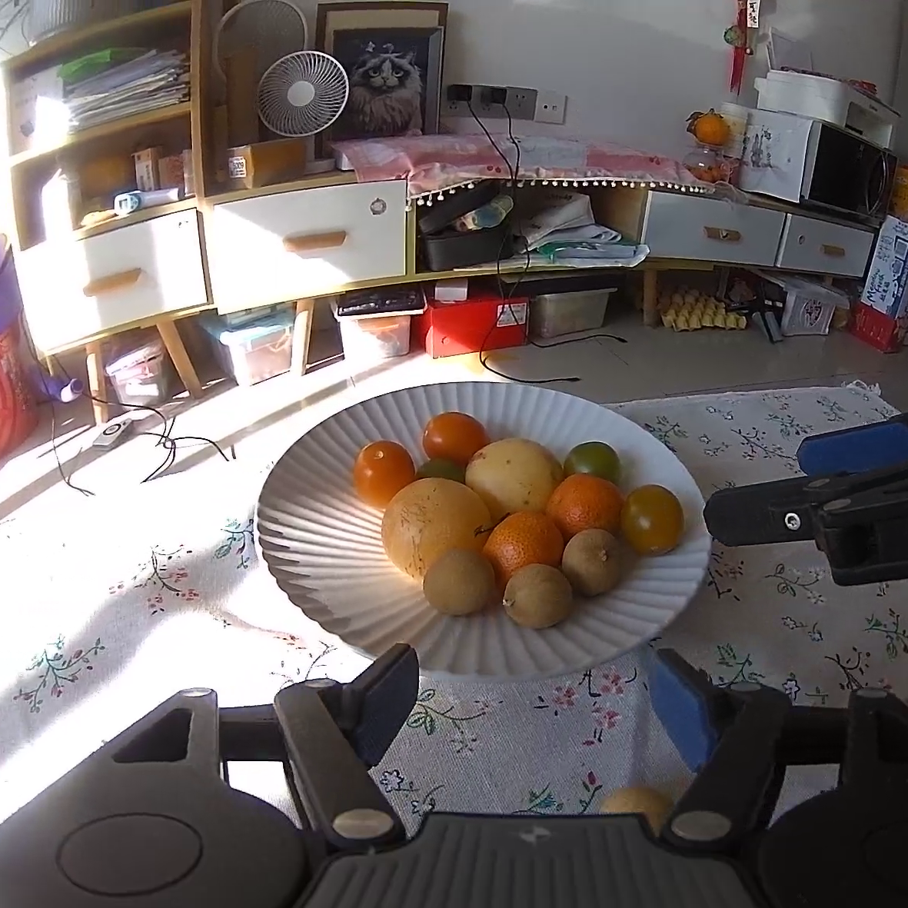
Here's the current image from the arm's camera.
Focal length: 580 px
With the large yellow fruit at pixel [436, 523] as the goal, is the required motion of the white ribbed plate at pixel [298, 553] to the left or to the right in the image?
right
Reply with right or left: which side of the yellow-orange tomato at pixel [652, 519] is the large yellow fruit at pixel [436, 523] on in the image?
left
To reach the green tomato at pixel [591, 462], does the large yellow fruit at pixel [436, 523] need to go left or right, judging by the image?
right
hey, quick one: which side does the flowered cloth at pixel [898, 637] need to scoot toward to be centred horizontally in the picture?
left
Is the yellow-orange tomato at pixel [652, 519] narrow enough to fit in the gripper, which opens to 6.8 cm?
yes
Considering only the image's vertical axis, to reach the green tomato at pixel [591, 462], which way does the flowered cloth at pixel [898, 637] need to move?
up
